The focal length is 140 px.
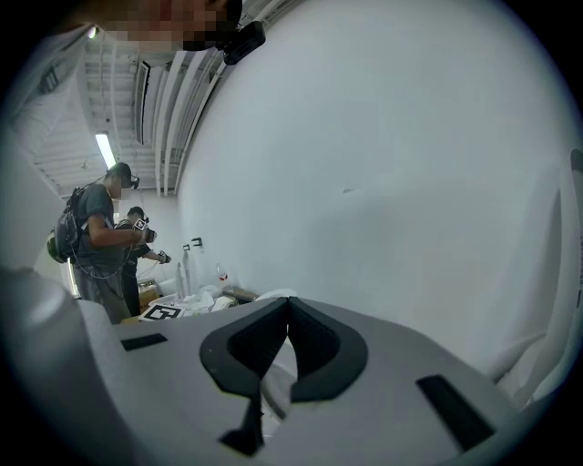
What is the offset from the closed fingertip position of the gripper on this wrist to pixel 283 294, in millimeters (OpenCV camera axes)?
(-14, 97, 211)

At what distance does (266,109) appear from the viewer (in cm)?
51.1

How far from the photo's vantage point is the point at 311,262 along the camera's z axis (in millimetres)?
464

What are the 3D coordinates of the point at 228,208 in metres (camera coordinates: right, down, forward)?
(-0.424, -0.159, 0.855)

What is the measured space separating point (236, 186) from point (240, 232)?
0.900 ft

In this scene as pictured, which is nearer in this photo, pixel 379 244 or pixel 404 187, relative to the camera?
pixel 404 187

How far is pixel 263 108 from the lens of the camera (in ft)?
1.710

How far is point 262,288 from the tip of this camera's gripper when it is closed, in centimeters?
66.3

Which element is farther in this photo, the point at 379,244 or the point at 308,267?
the point at 308,267

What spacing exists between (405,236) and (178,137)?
2639 mm

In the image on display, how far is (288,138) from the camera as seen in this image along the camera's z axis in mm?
458

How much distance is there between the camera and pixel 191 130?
128.3 centimetres

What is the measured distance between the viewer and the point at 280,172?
508 mm

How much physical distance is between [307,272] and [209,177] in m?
1.193

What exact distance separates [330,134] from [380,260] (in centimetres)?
38.8

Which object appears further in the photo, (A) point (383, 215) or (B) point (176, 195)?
(B) point (176, 195)

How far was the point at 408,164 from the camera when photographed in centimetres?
24.1

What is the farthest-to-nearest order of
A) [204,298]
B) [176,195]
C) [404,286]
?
[176,195] → [204,298] → [404,286]

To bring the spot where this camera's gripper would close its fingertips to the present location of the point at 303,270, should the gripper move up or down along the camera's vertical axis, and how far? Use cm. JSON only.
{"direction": "down", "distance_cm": 8.6}

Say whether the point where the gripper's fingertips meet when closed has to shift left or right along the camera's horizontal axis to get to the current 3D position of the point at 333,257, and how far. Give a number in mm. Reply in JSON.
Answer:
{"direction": "right", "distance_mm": 134}

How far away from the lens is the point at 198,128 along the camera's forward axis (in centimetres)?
130.6

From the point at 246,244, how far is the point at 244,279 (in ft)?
0.849

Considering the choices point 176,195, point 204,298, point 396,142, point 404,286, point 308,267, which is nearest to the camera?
point 396,142

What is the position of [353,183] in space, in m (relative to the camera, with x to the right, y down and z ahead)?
(0.164, -0.132, 0.338)

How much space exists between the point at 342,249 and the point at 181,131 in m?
2.422

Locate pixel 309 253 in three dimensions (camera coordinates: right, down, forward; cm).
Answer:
(5.8, 7.1, 46.7)

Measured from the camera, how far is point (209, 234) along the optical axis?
1.223 metres
